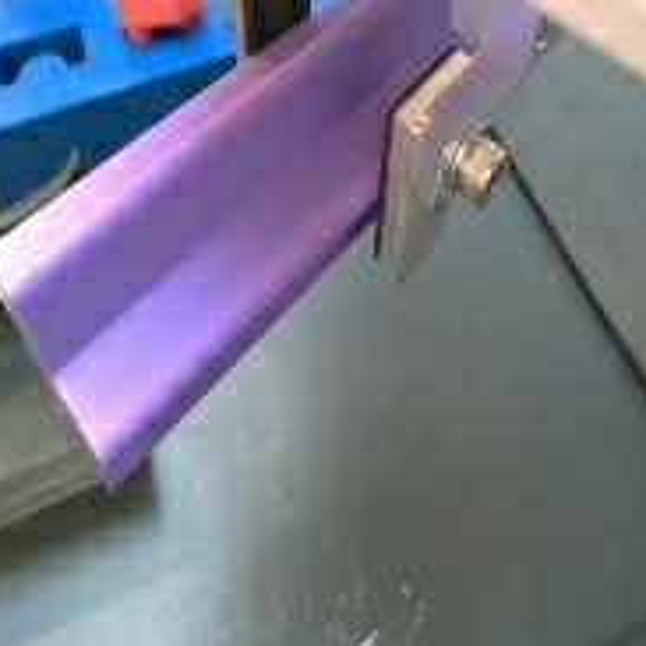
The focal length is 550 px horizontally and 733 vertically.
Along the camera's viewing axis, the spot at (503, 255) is thirty-three centimetres out.
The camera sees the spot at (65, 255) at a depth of ten centimetres.
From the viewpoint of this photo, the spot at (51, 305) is ten centimetres away.
